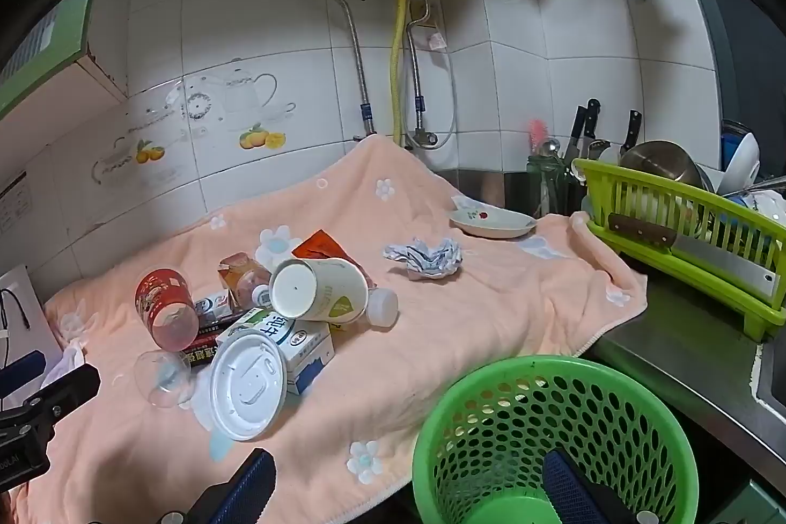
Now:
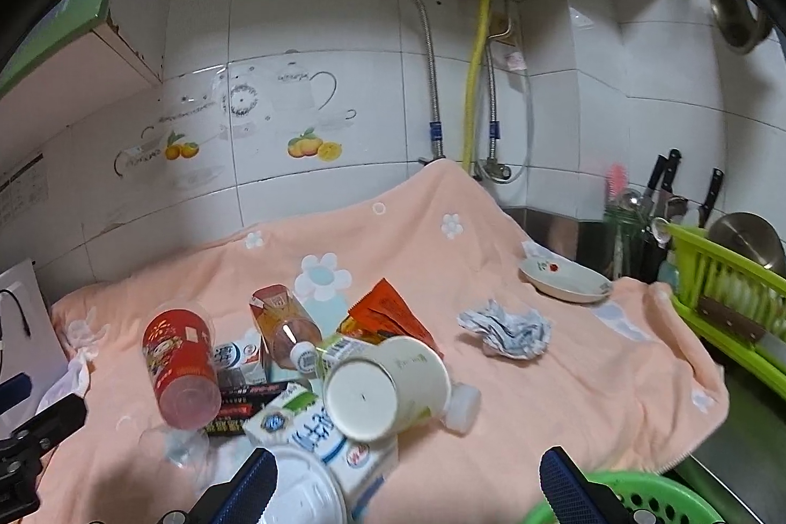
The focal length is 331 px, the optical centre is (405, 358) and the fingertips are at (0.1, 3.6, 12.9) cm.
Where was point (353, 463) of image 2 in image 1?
[294, 343]
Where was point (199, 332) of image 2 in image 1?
[180, 281]
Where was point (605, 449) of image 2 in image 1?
[514, 333]
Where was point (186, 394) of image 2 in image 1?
[172, 319]
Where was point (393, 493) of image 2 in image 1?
[329, 373]
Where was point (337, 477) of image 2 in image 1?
[282, 351]
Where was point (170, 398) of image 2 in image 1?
[160, 323]
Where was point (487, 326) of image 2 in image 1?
[407, 253]
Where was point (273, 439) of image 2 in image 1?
[236, 337]
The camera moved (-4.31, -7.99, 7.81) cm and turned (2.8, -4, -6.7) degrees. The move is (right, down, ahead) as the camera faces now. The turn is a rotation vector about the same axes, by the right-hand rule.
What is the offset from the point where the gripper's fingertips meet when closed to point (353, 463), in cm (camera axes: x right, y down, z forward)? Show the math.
Same point in image 1: (294, 343)
Lens distortion: small
Corrected for the turn = (294, 343) rotated by (-2.8, 4, 6.7) degrees = (321, 348)
Disparity in y = 348 − 463 = -115 px
Pixels from centre = 348 − 358 = -10 px
Depth = (focal length × move down − pixels from centre × move ahead) / disparity = (331 × (-7.99) − (-10) × 7.81) / (-115) = (-2644.69 − (-78.1)) / (-115) = -2566.59 / (-115) = 22.3 cm
Right of the camera ≈ -3.7 cm
Down from the camera ≈ 7.4 cm
From the fingertips = (right, down, depth) − fingertips = (-3.7, 7.4, 22.3) − (0.1, 3.6, 12.9) = (-3.8, 3.8, 9.4) cm
Is that point where the fingertips would close? no
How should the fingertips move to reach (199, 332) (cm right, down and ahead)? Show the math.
Same point in image 1: (180, 281)
Lens distortion: too large to triangulate
Depth by eye ≈ 26.2 cm
Right of the camera ≈ -19.1 cm
Down from the camera ≈ -2.4 cm
From the fingertips = (right, down, depth) − fingertips = (-19.1, -2.4, 26.2) − (0.1, 3.6, 12.9) = (-19.2, -6.0, 13.3) cm
Is that point where the fingertips would close? no
